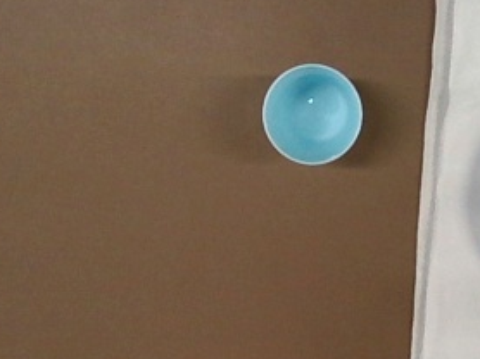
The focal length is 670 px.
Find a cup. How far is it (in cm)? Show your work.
Position in the image: (313, 113)
Edge pixels: (313, 64), (313, 164)
Size in the image = 164 - 64 = 100 px
True size ~ 8.0 cm
Distance from the camera = focal length * true size / size in the image = 670 * 8.0 / 100 = 53.6 cm
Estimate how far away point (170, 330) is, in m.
0.640
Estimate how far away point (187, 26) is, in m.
0.581
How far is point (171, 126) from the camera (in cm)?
60.0
